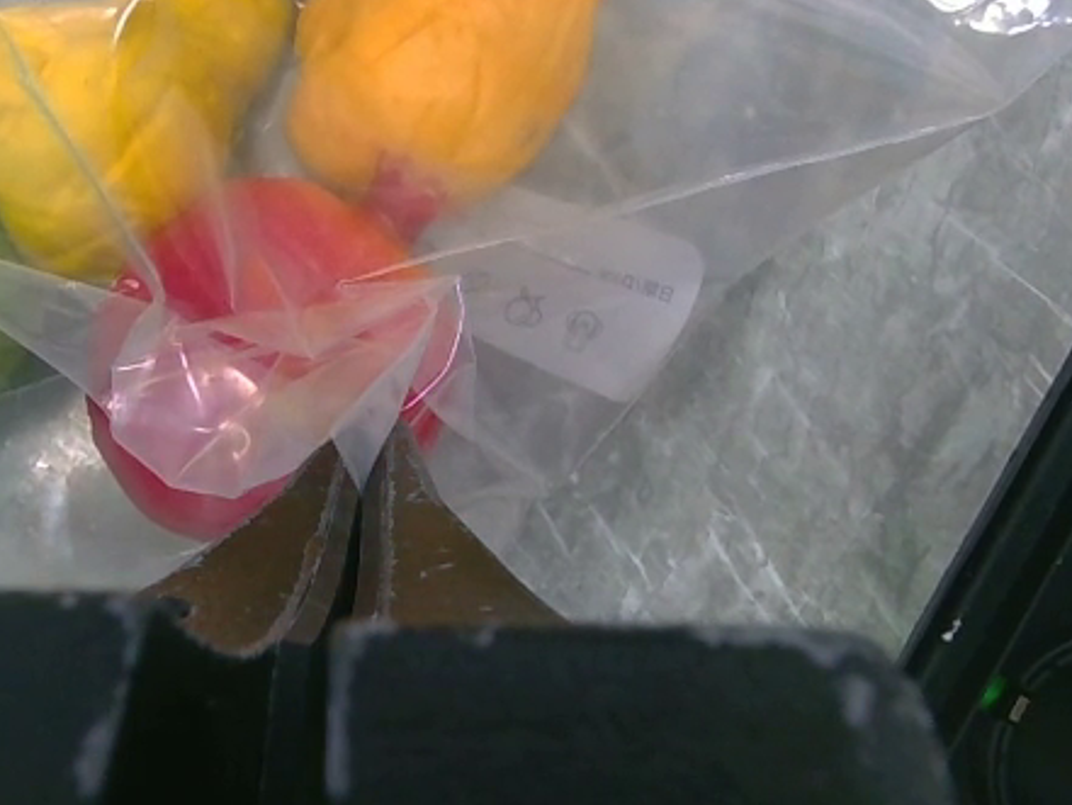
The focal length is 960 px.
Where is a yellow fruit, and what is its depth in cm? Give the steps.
Pixel: (91, 113)
Edges: (49, 5), (215, 176)
Span in the image = sqrt((215 - 49)^2 + (176 - 5)^2) = 238 px
Real span: about 4.8 cm
Depth = focal length * real span / span in the image = 960 * 4.8 / 238 = 19.4 cm
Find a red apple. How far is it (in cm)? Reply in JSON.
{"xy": [263, 246], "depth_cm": 19.2}
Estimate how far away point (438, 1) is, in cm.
19.8
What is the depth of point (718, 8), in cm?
26.2
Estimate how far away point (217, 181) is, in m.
0.21
